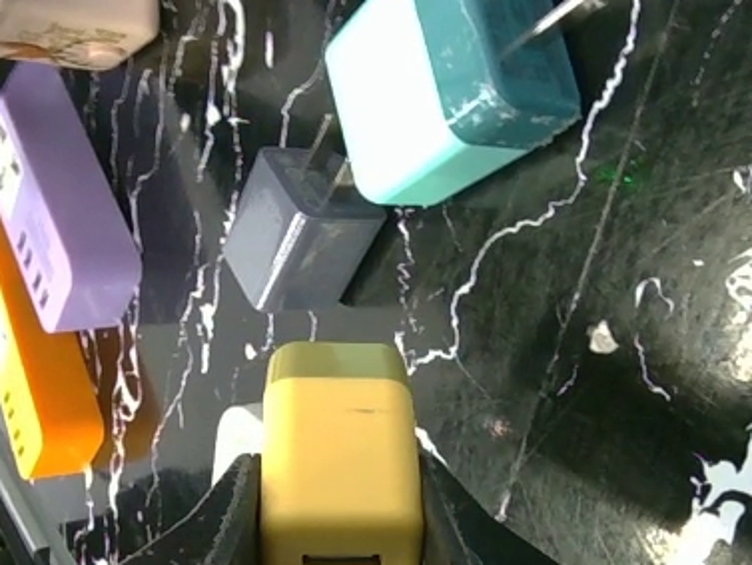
If the socket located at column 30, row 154 were nudged away from the picture's centre line, which way would it travel, left or right?
Answer: Left.
A horizontal line sweeps down the photo from the top edge. Which of the yellow plug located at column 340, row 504 or the socket does it touch first?
Answer: The socket.
If someone accidentally deleted half the image and the socket survived, which half went, left or right?
Answer: Right.
